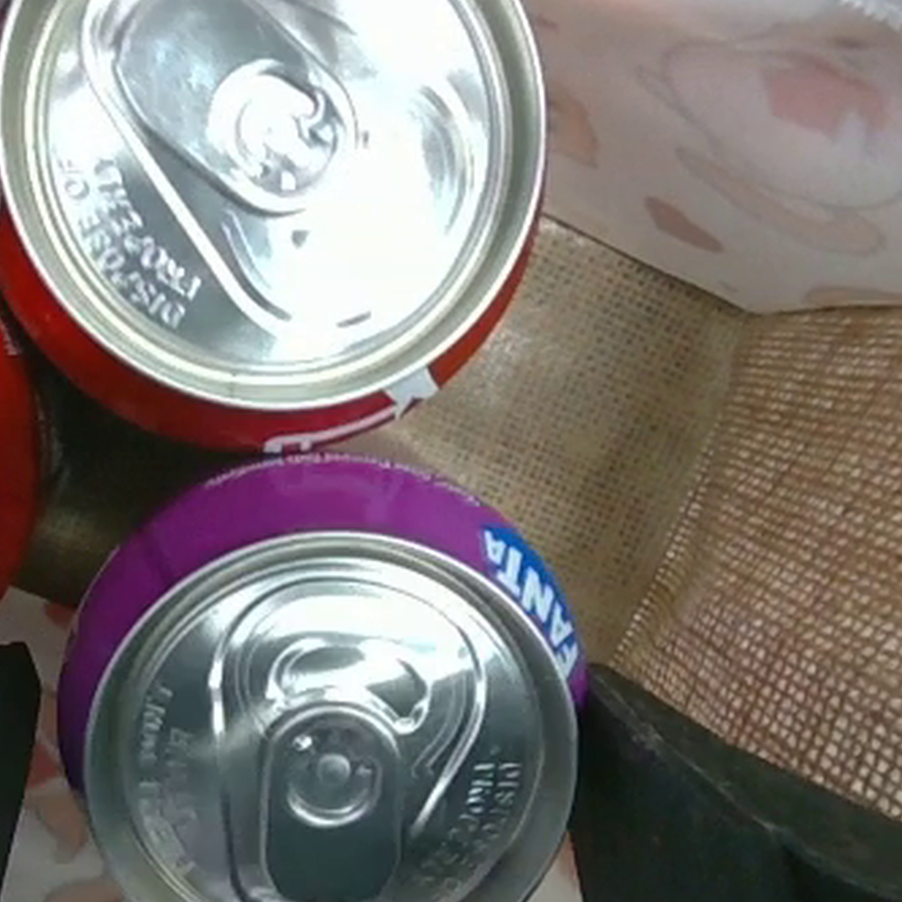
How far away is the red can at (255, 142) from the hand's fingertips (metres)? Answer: 0.074
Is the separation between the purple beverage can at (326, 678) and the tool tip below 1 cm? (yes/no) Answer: No
